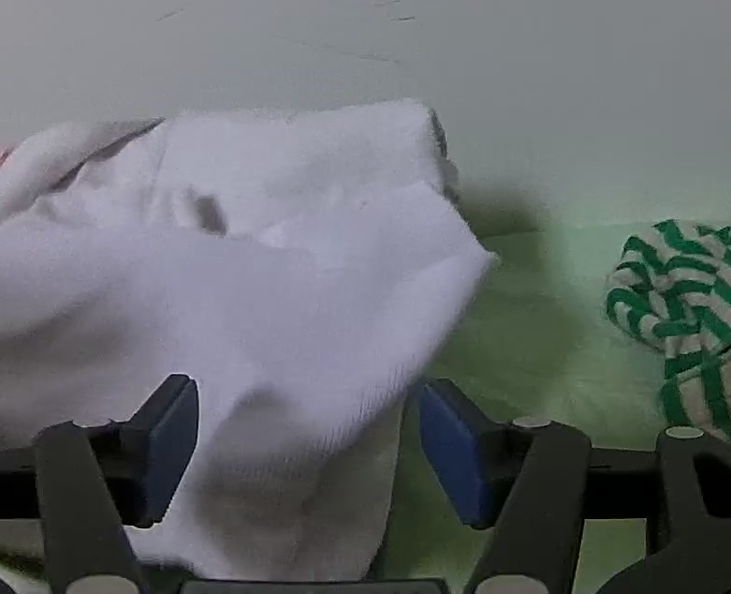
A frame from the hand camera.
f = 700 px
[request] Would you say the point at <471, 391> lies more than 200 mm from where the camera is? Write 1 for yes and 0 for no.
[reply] 1
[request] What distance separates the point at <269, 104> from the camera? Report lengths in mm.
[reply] 348 mm
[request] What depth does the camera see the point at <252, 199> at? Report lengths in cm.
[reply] 21.9 cm
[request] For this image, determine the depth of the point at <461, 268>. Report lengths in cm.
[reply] 18.9 cm
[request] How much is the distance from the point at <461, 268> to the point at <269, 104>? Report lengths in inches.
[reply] 7.8 in
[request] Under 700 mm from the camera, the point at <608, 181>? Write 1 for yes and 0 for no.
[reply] 1
